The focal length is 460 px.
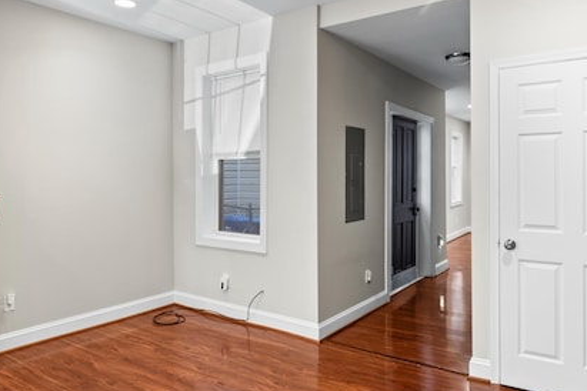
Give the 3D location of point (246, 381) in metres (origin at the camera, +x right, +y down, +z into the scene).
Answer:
(-0.30, 1.21, 3.07)

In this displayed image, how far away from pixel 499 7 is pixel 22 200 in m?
3.73

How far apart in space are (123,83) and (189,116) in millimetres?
670

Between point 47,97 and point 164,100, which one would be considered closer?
point 47,97

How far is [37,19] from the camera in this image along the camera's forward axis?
369 centimetres

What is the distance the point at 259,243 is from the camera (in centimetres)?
419

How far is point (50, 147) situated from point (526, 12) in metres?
3.67

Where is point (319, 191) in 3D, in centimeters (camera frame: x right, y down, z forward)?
(22, -3, 378)

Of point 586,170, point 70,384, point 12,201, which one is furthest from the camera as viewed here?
point 12,201

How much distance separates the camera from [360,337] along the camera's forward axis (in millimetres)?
3864

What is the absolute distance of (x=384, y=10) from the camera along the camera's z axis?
3.36 meters

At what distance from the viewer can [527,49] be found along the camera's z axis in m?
2.73

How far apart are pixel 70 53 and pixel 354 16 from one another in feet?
7.86

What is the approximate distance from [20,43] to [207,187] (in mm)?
1930

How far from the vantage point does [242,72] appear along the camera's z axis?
4236mm

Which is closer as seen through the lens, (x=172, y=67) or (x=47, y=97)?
(x=47, y=97)

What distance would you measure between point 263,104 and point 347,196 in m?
1.11

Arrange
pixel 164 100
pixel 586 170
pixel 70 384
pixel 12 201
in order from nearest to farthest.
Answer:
pixel 586 170
pixel 70 384
pixel 12 201
pixel 164 100

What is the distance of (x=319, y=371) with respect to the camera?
3.20 m

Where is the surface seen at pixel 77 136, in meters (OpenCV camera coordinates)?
(-1.84, -0.52, 4.00)

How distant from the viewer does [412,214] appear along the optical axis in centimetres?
565

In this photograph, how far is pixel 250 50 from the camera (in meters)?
4.11

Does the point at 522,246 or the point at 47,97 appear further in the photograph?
the point at 47,97
